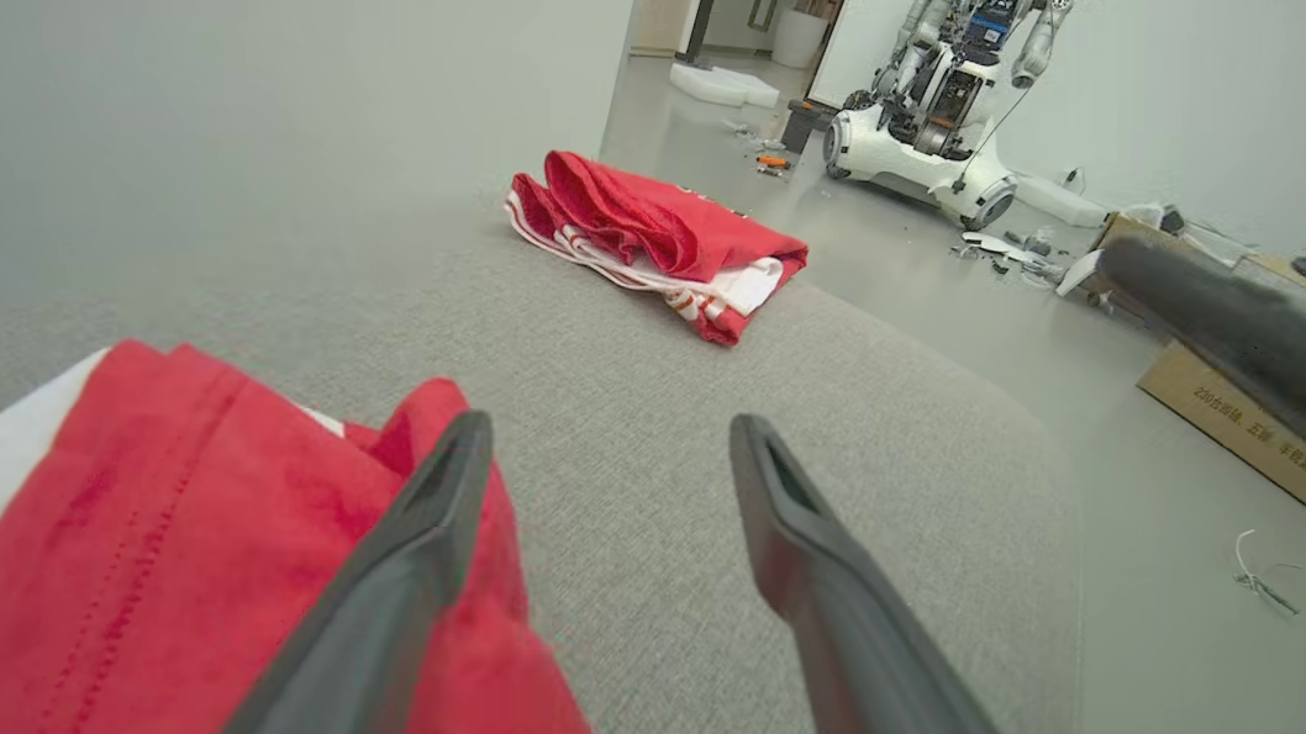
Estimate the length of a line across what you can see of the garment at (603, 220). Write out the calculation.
True span ≈ 19.4 cm
Opposite edges: (513, 179), (769, 297)
Apparent span = √((769 - 513)² + (297 - 179)²) = 282 px
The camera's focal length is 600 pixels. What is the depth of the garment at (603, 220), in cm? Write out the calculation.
Depth = focal length · true span / apparent span = 600 · 19.4 / 282 = 41.3 cm
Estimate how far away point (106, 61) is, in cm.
47.5
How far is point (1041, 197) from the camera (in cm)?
251.4
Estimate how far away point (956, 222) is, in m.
2.11
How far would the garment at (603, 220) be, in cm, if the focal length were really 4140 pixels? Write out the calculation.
Depth = focal length · true span / apparent span = 4140 · 19.4 / 282 = 284.8 cm
